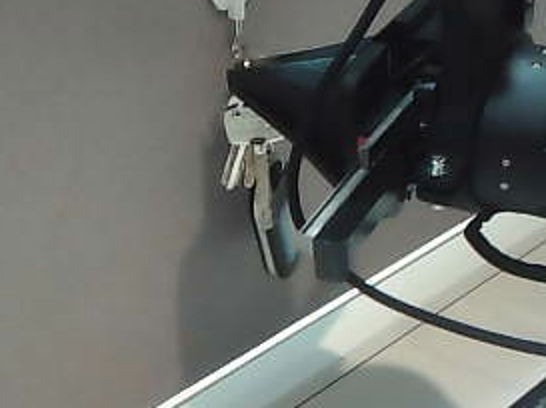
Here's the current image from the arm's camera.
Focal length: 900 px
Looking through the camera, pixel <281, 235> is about 18.0 inches away.
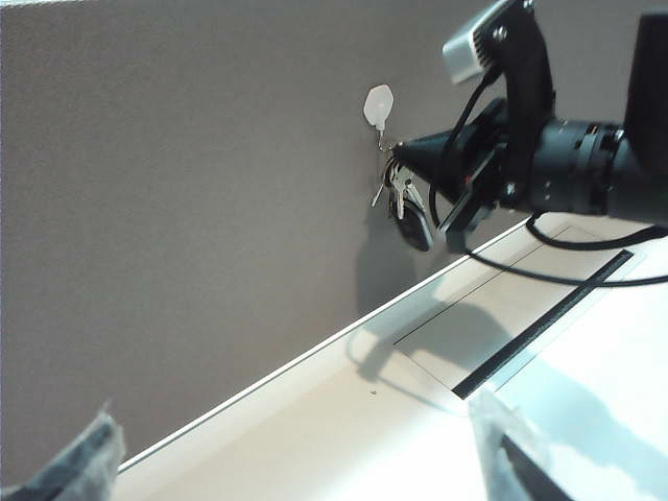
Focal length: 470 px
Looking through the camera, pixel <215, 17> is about 10.5 inches away.
